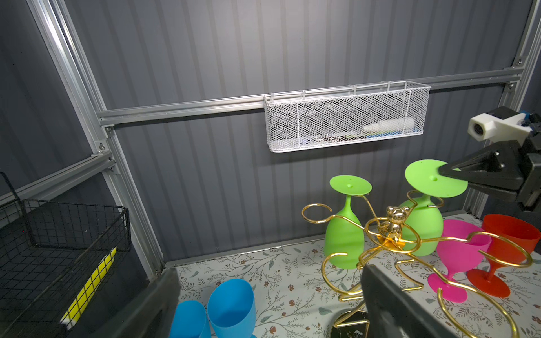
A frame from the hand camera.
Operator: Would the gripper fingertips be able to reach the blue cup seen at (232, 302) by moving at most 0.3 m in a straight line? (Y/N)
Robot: N.
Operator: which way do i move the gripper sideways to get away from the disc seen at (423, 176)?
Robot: Left.
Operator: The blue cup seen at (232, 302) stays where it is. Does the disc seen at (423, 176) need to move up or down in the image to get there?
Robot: Down.
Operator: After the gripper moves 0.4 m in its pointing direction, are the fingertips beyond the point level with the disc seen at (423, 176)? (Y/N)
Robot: Y.
